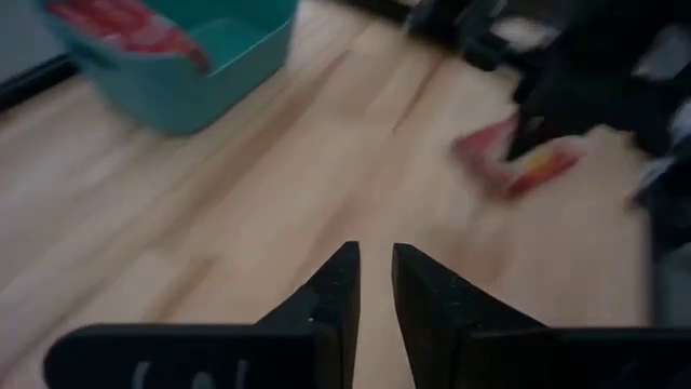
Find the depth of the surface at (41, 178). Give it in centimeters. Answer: Somewhere near 36 cm.
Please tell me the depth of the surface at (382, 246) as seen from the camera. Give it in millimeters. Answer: It's 371 mm away.
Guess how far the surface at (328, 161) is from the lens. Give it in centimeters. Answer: Roughly 43 cm from the viewpoint.
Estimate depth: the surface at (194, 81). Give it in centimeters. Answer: Somewhere near 36 cm.
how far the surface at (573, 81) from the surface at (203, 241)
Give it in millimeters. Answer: I'd say 349 mm.
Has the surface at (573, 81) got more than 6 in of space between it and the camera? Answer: Yes
